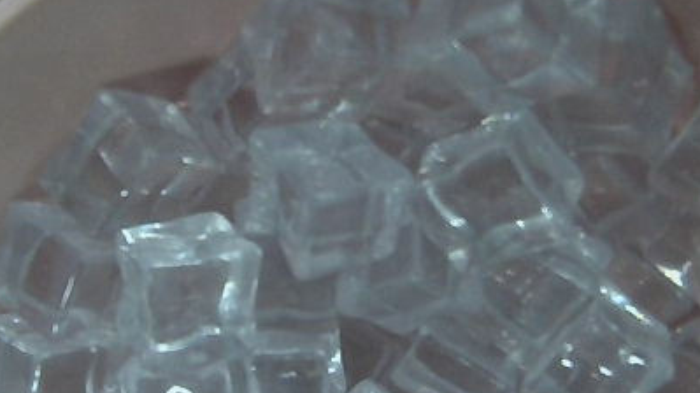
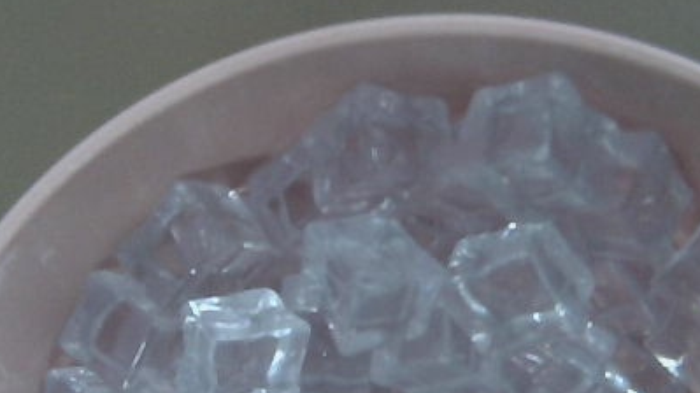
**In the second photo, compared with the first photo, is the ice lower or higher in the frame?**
Lower

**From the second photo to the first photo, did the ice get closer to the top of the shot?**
Yes

